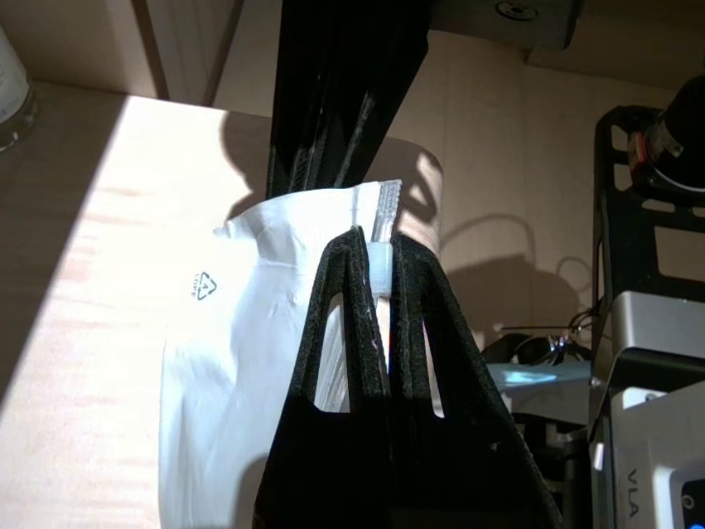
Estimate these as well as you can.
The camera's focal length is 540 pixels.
Query: Check: point (80, 14) nearer than 40 centimeters to camera?
Result: yes
Query: Check: the toothbrush at (384, 210) nearer than 30 centimeters to camera?
Result: yes
Query: Check: point (678, 123) nearer than 90 centimeters to camera?
Result: yes
Query: Check: point (84, 503) nearer than 10 centimeters to camera?
Result: no
Query: Check: point (466, 174) nearer than 70 centimeters to camera?
Result: no
